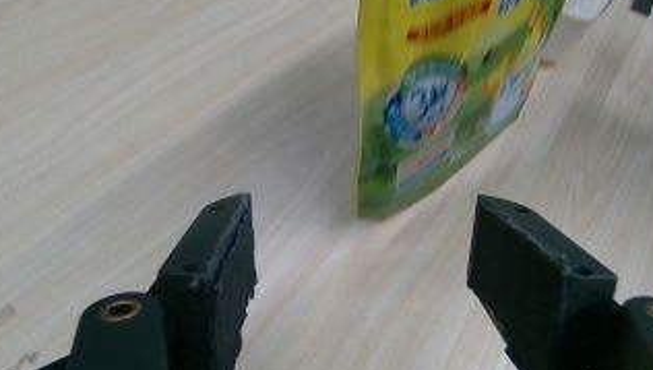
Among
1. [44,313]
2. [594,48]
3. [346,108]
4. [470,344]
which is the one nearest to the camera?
[44,313]

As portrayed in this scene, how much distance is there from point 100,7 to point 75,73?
81 mm

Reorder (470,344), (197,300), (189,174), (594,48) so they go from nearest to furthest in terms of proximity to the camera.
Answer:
1. (197,300)
2. (470,344)
3. (189,174)
4. (594,48)

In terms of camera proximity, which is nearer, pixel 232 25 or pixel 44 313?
pixel 44 313

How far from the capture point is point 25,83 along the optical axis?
0.294 metres

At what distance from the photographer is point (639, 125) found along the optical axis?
1.229ft

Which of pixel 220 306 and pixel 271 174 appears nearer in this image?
pixel 220 306

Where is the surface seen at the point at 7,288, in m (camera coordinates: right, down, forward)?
(-0.154, 0.050, 0.213)

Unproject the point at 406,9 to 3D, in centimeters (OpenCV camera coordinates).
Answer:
(2.9, -6.3, 16.3)

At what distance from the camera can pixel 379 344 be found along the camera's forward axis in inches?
8.89

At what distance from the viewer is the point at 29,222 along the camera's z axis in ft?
0.772

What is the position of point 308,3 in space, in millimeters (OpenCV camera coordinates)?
(-16, -162, 404)

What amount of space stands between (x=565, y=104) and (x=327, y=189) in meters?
0.230

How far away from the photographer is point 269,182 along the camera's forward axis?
277 mm

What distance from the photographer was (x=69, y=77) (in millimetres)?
303

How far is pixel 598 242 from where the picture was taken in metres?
0.290

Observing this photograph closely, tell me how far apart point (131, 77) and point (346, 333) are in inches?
8.89

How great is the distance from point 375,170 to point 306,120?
11.0cm

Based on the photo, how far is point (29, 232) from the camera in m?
0.232

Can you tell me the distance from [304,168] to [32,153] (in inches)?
6.35

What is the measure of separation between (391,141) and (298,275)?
9.0 centimetres

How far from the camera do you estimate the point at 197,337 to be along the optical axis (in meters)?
0.071

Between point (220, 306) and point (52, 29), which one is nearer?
point (220, 306)
